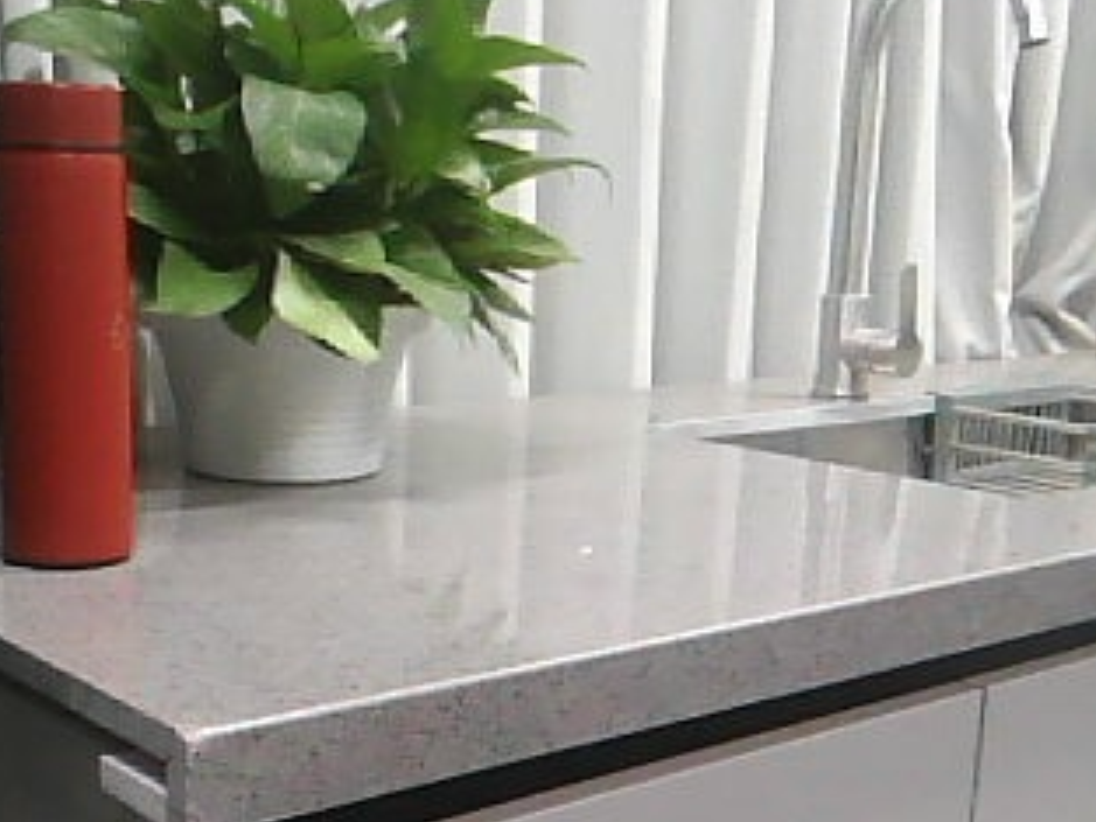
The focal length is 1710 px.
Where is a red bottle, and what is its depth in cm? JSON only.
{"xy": [61, 288], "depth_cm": 80.7}
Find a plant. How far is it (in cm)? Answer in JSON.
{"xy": [327, 152], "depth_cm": 93.6}
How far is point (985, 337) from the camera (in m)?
1.944
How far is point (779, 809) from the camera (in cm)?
83.4
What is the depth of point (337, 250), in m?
0.976
